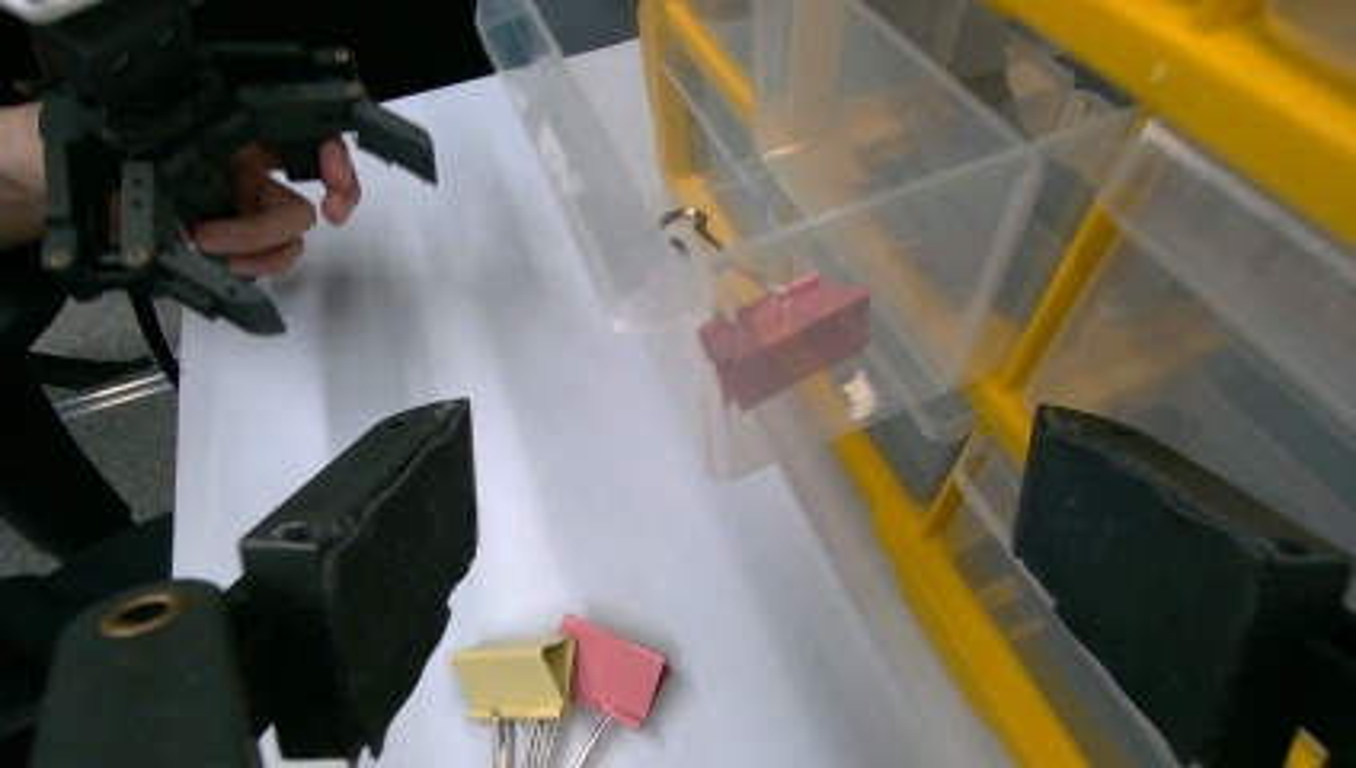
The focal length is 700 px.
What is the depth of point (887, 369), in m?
0.159
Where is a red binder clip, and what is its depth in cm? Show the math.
Position in the image: (785, 337)
Edges: (714, 370), (868, 299)
Size in pixels = √((868 - 714)² + (370 - 299)²) = 170 px
Physical size ≈ 3.3 cm
Depth = focal length × physical size / size in pixels = 700 × 3.3 / 170 = 13.6 cm
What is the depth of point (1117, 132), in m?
0.121
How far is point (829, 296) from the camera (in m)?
0.127
